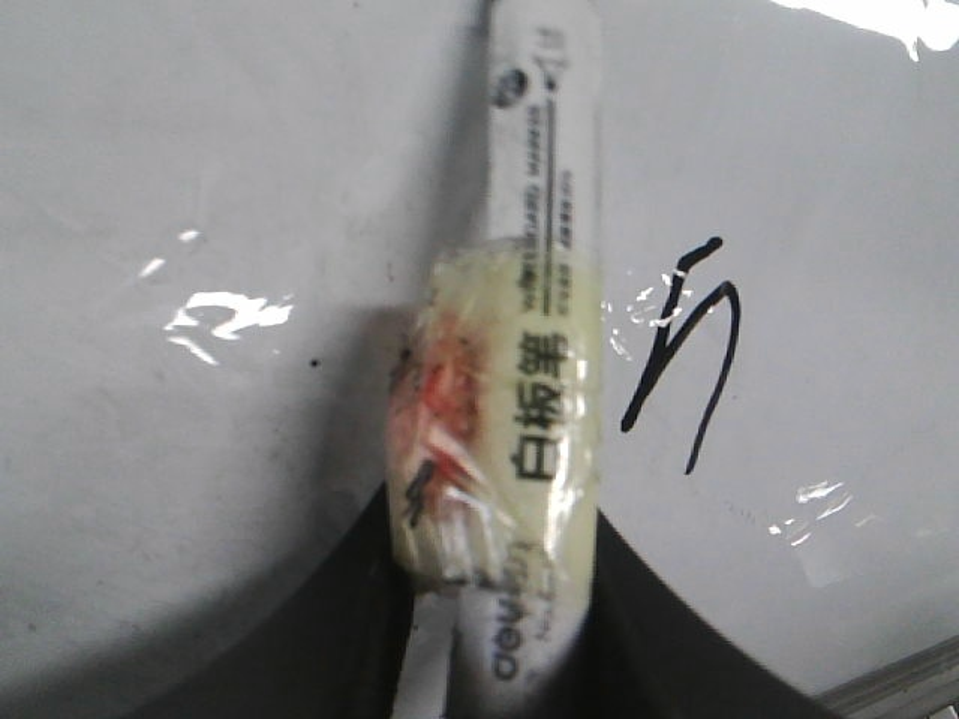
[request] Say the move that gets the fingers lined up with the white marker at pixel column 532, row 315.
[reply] 0.6 centimetres right, 4.6 centimetres up
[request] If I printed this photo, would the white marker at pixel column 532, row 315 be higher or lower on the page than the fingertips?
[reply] higher
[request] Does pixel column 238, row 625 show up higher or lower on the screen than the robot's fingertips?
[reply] lower
